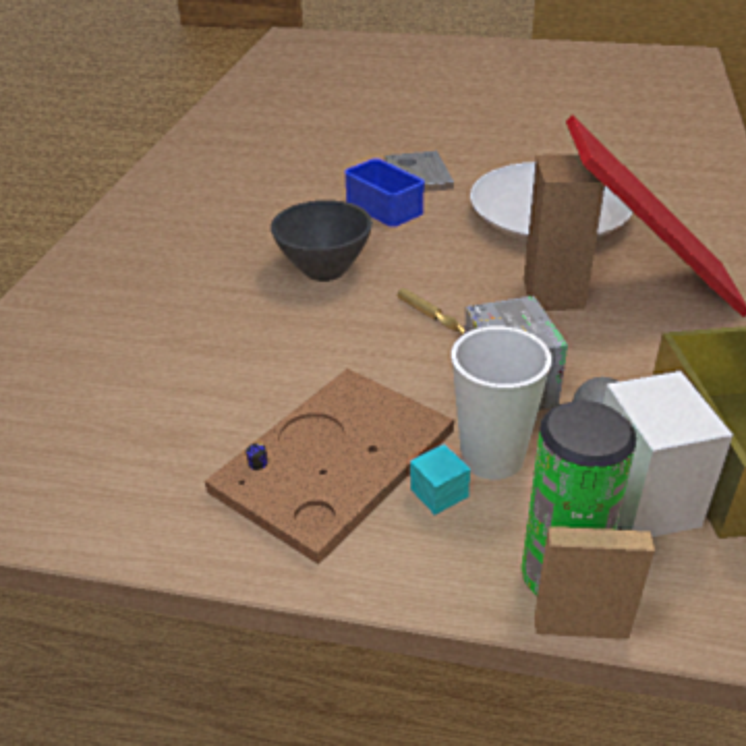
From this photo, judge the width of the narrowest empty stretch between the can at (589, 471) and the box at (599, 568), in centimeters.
0.5 cm
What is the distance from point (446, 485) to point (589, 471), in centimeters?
14.8 cm
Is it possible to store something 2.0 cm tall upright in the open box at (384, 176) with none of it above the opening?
Yes
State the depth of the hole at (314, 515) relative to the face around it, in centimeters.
0.6 cm
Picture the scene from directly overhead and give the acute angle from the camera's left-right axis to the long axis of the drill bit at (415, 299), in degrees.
49 degrees
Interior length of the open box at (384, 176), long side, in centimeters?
7.8 cm
